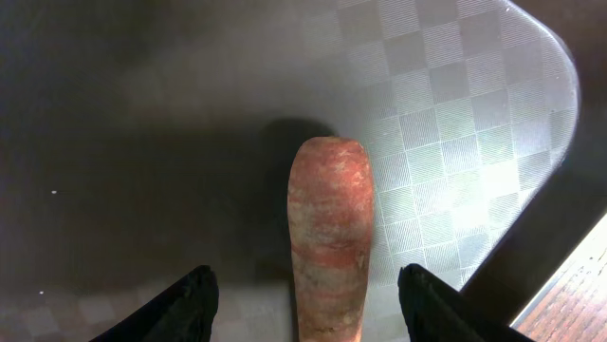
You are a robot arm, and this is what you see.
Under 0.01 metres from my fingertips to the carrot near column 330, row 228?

no

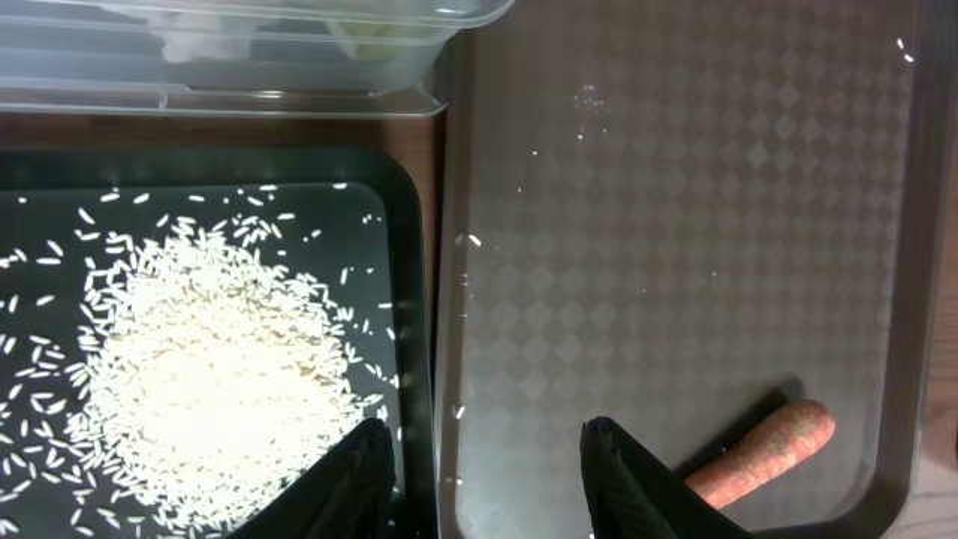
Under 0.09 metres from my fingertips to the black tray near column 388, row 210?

no

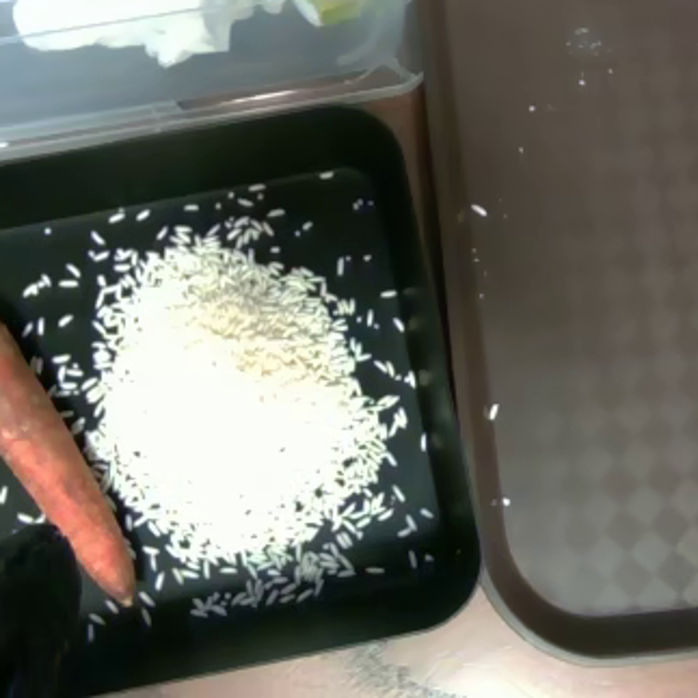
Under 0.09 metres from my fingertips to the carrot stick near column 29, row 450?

no

